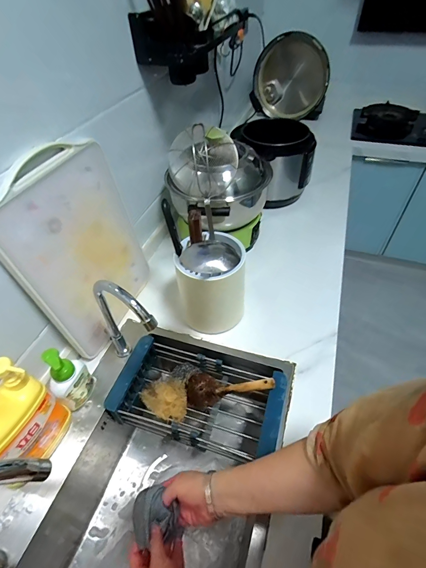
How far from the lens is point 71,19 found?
2.242 ft

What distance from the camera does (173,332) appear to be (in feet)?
2.572

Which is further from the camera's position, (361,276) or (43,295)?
(361,276)

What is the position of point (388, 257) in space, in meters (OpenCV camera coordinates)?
(1.135, -0.169, 1.953)

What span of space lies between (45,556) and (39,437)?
31.1 centimetres

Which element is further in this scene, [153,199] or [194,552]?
[153,199]

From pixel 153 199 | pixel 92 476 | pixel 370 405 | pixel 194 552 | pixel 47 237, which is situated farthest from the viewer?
pixel 153 199

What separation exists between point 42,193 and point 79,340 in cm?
32.5

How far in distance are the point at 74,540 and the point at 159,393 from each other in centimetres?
35.4

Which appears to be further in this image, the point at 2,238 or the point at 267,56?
the point at 267,56

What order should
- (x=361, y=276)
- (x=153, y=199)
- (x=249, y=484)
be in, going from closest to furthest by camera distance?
(x=249, y=484) → (x=153, y=199) → (x=361, y=276)

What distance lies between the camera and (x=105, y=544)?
654 mm

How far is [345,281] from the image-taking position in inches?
75.63

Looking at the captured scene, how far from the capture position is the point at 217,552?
24.39 inches

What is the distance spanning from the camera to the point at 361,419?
0.357 m

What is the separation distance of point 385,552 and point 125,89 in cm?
99.0

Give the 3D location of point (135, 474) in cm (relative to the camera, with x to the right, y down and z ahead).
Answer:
(-19.3, 47.7, 75.6)

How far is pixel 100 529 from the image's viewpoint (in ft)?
2.215

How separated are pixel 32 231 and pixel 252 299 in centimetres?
63.1

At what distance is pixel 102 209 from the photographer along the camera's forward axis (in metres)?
0.688

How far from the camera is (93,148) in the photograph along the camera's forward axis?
0.633 metres

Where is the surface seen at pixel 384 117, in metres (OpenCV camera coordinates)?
(0.940, -0.914, 1.657)

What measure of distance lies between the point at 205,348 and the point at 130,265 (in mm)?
302
